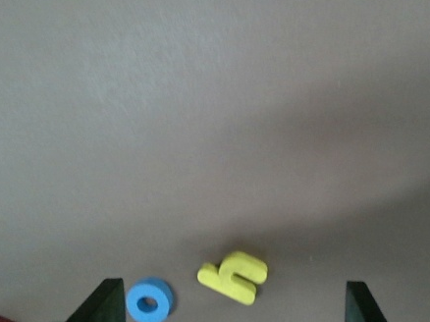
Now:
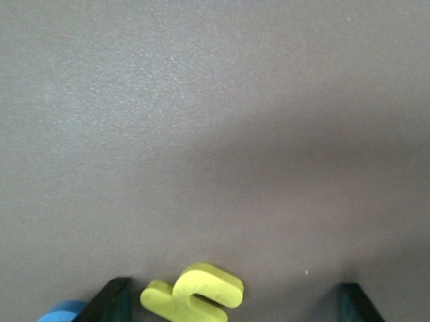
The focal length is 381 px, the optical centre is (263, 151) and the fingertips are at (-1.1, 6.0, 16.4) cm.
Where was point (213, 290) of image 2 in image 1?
[246, 271]
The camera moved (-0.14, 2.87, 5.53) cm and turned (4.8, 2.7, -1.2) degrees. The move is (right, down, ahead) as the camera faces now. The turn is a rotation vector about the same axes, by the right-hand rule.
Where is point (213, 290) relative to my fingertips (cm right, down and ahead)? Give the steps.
Same point in image 1: (246, 271)
Lens distortion: small
Corrected for the turn = (246, 271) rotated by (-4.8, -2.7, 1.2) degrees = (224, 307)
Disparity in y = 307 − 290 = 17 px
Pixels from centre = 307 − 151 = 156 px
Depth = (focal length × move down − pixels from centre × move ahead) / disparity = (381 × 2.87 − 156 × 5.53) / 17 = (1093.47 − 862.68) / 17 = 230.79 / 17 = 13.6 cm
Right of the camera = (x − centre x) × depth / focal length = (213 − 263) × 13.6 / 381 = -1.8 cm
Down from the camera = (y − centre y) × depth / focal length = (290 − 151) × 13.6 / 381 = 5.0 cm
From the fingertips = (right, down, depth) − fingertips = (-1.8, 5.0, 13.6) − (-1.1, 6.0, 16.4) = (-0.7, -1.0, -2.8) cm
Would closing now pinch that exact spot? maybe
